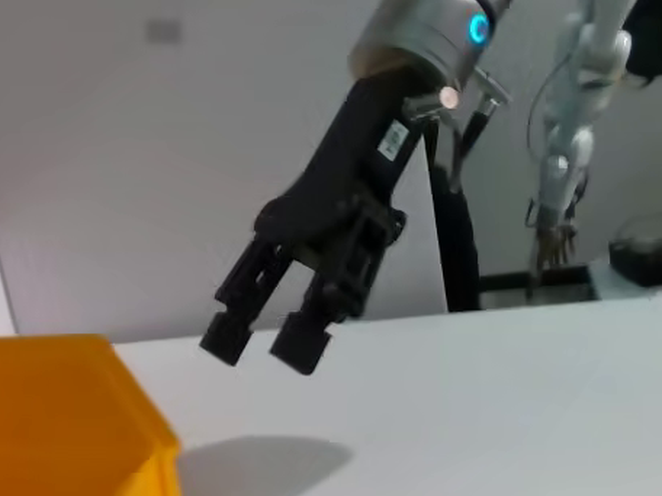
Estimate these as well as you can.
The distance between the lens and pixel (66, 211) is 80 cm.
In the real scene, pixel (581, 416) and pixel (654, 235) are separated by 211 cm, point to point.
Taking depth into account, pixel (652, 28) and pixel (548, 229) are 49 cm apart.
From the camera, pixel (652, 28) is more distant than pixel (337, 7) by 121 cm.
